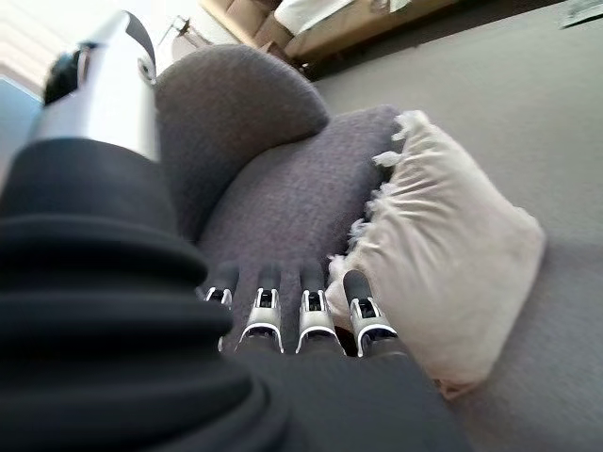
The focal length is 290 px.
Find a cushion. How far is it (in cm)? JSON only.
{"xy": [448, 254], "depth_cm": 48.6}
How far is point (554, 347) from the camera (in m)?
0.569
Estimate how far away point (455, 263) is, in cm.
48.6
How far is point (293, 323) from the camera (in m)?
0.541
